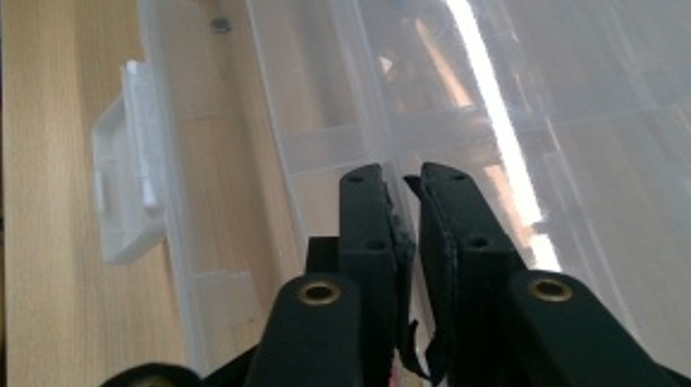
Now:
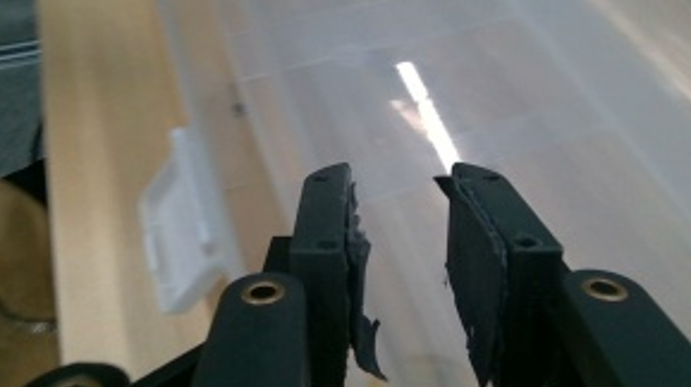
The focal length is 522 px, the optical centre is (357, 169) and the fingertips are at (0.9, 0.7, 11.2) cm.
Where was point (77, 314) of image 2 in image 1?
[23, 236]
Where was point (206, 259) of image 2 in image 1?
[152, 221]
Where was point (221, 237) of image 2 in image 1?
[168, 197]
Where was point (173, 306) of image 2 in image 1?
[117, 257]
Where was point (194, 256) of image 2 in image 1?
[140, 214]
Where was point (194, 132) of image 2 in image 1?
[149, 69]
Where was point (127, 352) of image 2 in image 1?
[75, 283]
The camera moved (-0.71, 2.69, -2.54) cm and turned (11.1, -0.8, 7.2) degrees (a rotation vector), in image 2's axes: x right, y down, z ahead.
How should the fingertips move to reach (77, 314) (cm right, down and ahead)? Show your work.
Match in image 1: (23, 236)
Lens distortion: small
Corrected for the turn = (23, 236) rotated by (-11.1, 0.8, -7.2) degrees = (34, 385)
Shift in y = 385 − 314 = 71 px
Pixels from centre = 385 − 169 = 216 px
Depth = (focal length × move down − pixels from centre × move ahead) ÷ shift = (522 × 2.69 − 216 × (-2.54)) ÷ 71 = (1404.18 − (-548.64)) ÷ 71 = 1952.82 ÷ 71 = 27.5 cm
Right of the camera ≈ -14.9 cm
Down from the camera ≈ 7.7 cm
From the fingertips = (right, down, depth) − fingertips = (-14.9, 7.7, 27.5) − (0.9, 0.7, 11.2) = (-15.8, 7.0, 16.3) cm
If I closed now, would that point be between the fingertips? no
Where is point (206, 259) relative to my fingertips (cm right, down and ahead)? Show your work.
Match in image 1: (152, 221)
Lens distortion: small
Corrected for the turn = (152, 221) rotated by (-11.1, 0.8, -7.2) degrees = (166, 352)
Shift in y = 352 − 259 = 93 px
Pixels from centre = 352 − 169 = 183 px
Depth = (focal length × move down − pixels from centre × move ahead) ÷ shift = (522 × 2.69 − 183 × (-2.54)) ÷ 93 = (1404.18 − (-464.82)) ÷ 93 = 1869 ÷ 93 = 20.1 cm
Right of the camera = (x − centre x) × depth ÷ focal length = (206 − 357) × 20.1 ÷ 522 = -5.8 cm
Down from the camera = (y − centre y) × depth ÷ focal length = (259 − 169) × 20.1 ÷ 522 = 3.5 cm
From the fingertips = (right, down, depth) − fingertips = (-5.8, 3.5, 20.1) − (0.9, 0.7, 11.2) = (-6.7, 2.8, 8.9) cm
If I closed now, would that point be between the fingertips? no
